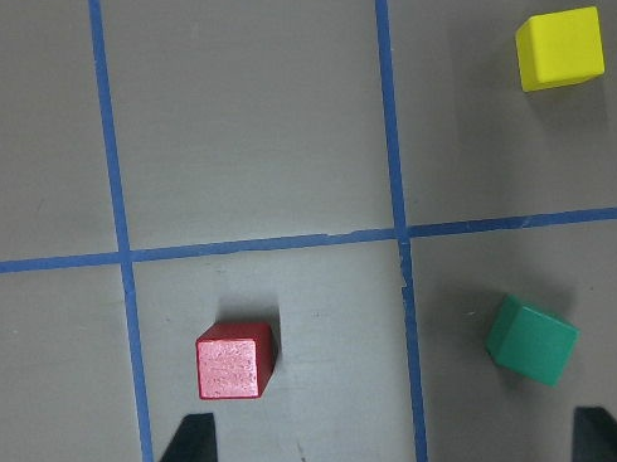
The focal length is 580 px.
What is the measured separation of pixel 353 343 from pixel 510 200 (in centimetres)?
17.9

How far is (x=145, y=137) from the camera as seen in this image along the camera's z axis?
50.3 centimetres

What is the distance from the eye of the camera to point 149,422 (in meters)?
0.528

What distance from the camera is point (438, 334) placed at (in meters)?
0.494

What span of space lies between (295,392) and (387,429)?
0.086m

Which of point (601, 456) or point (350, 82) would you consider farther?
point (350, 82)

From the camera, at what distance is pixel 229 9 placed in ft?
1.590

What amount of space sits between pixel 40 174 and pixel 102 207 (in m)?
0.060

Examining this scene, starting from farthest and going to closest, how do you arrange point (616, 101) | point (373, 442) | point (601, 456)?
point (373, 442), point (616, 101), point (601, 456)

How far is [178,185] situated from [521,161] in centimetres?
29.0

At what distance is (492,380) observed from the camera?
0.493m

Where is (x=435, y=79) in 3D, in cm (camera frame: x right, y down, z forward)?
(10.4, -12.5, 47.3)

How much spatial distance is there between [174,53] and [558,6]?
31.9cm

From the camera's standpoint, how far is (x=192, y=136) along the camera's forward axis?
49.9cm

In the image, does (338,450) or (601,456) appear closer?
(601,456)

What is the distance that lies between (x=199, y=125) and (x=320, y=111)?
0.337ft

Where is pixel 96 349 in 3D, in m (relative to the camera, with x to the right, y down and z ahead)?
(-0.185, 0.103, 0.526)

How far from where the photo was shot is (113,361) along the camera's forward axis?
0.526m

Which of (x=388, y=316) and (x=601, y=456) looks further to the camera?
(x=388, y=316)

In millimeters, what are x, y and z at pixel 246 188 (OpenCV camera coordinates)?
(-53, -36, 499)

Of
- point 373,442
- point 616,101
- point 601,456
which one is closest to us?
point 601,456

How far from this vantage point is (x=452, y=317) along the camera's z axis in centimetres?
49.2

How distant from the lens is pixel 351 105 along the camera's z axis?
48.2cm
